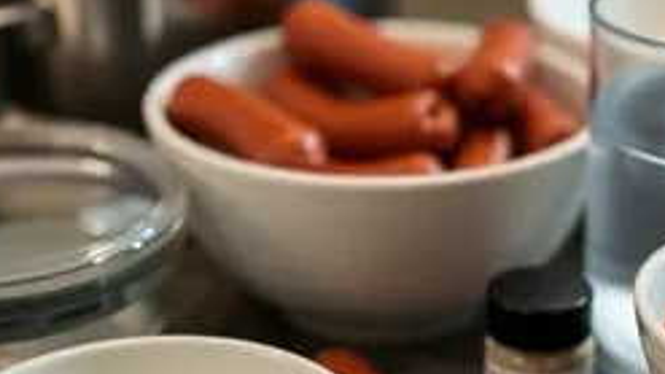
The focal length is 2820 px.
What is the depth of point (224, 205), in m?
0.906
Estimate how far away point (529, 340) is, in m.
0.838
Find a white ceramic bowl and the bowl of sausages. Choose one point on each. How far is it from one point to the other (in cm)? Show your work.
White ceramic bowl: pixel (370, 221), depth ≈ 88.6 cm
Bowl of sausages: pixel (375, 165), depth ≈ 91.0 cm
Difference in the image plane ≈ 1.8 cm
Depth difference = 91.0 - 88.6 = 2.4 cm
Straight-line distance = √(difference in the image plane² + depth difference²) = √(1.8² + 2.4²) = 3.0 cm
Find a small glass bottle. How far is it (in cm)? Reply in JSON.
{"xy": [539, 361], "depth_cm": 84.1}
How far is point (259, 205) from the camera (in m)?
0.894
